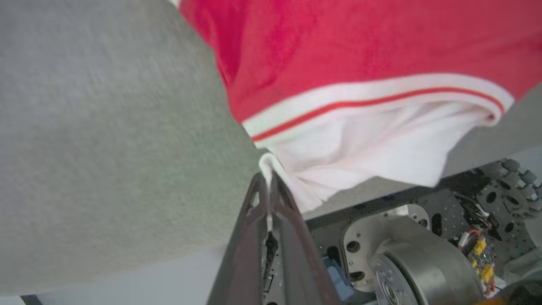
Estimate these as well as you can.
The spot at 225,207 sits 5.9 in from the camera.
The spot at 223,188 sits 5.6 in from the camera.
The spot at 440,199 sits 13.7 in from the camera.
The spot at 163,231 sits 5.9 in from the camera.
